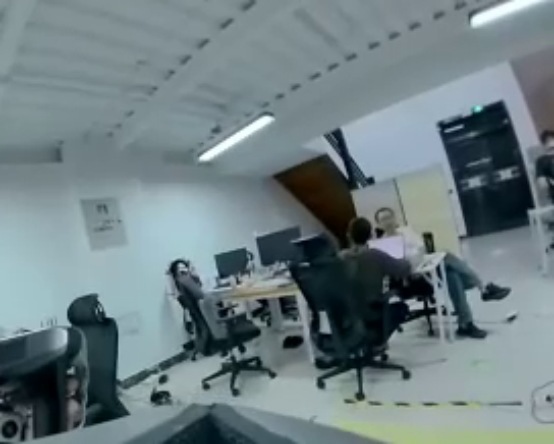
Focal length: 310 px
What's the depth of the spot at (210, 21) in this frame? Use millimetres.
2144 millimetres
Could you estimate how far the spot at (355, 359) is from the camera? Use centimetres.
215 centimetres
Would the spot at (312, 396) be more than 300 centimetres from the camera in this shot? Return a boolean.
false
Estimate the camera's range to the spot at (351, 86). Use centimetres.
381 centimetres
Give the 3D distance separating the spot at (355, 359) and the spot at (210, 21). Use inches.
108 inches
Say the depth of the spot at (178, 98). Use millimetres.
2732 millimetres
